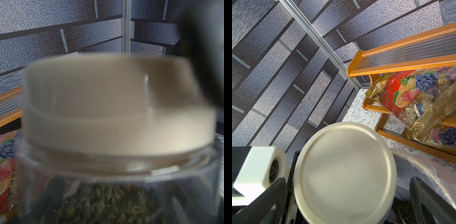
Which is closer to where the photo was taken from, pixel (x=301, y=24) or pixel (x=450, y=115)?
pixel (x=450, y=115)
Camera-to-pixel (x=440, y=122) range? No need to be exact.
29 centimetres
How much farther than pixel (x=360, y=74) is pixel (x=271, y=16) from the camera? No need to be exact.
18 centimetres
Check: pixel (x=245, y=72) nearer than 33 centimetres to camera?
no
